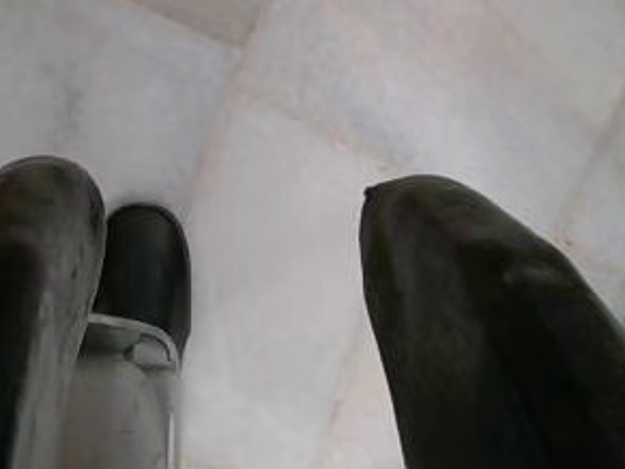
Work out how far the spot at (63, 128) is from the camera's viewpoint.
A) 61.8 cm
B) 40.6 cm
A) 61.8 cm

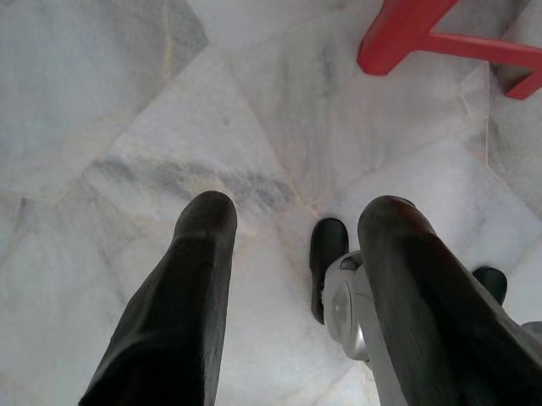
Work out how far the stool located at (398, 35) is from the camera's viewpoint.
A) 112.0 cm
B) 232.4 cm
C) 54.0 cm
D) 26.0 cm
C) 54.0 cm

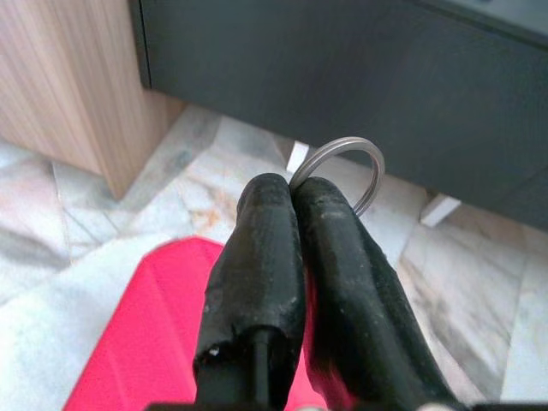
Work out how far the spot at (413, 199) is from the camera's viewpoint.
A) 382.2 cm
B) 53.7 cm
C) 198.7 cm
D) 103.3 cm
D) 103.3 cm

